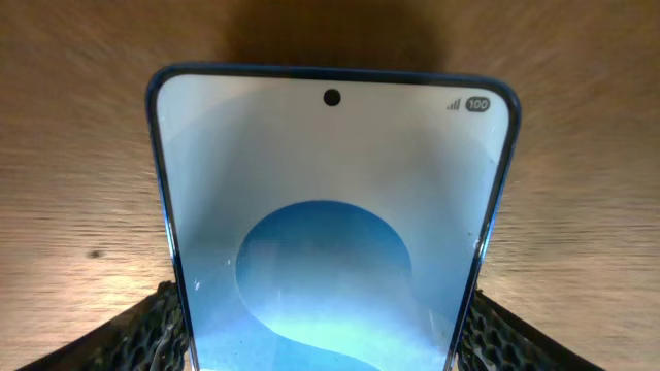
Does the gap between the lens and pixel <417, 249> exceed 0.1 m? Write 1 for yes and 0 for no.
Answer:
0
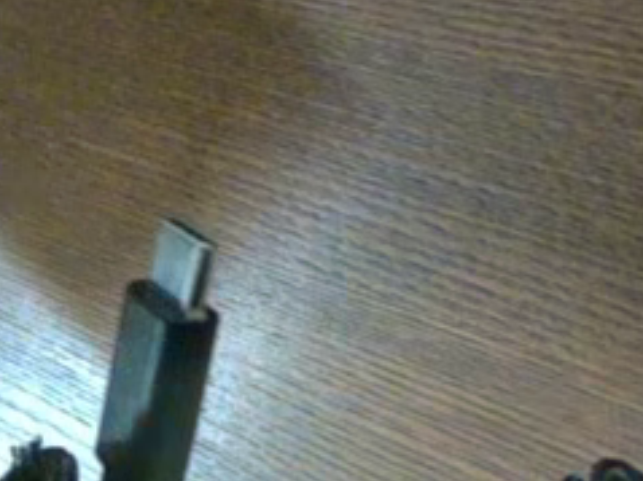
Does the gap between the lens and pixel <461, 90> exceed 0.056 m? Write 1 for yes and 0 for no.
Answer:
1
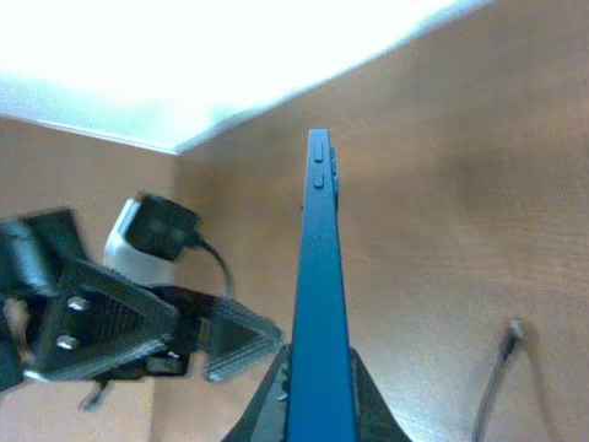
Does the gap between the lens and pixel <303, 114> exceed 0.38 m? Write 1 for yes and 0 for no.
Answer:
1
